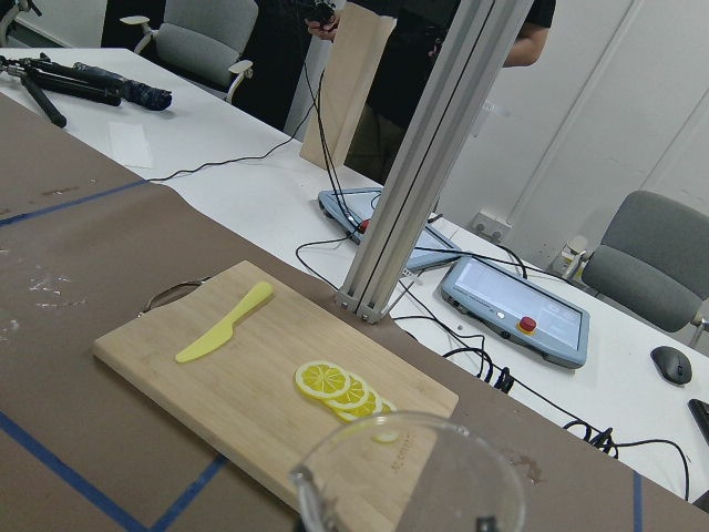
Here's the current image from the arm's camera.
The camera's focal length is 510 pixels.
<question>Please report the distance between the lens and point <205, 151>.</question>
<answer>1201 mm, roughly.</answer>
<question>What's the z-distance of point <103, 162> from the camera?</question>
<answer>Looks like 807 mm.</answer>
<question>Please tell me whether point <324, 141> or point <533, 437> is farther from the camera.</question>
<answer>Point <324, 141>, I'd say.</answer>
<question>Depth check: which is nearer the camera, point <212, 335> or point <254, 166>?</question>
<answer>Point <212, 335> is nearer.</answer>
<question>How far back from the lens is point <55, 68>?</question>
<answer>Point <55, 68> sits about 1171 mm away.</answer>
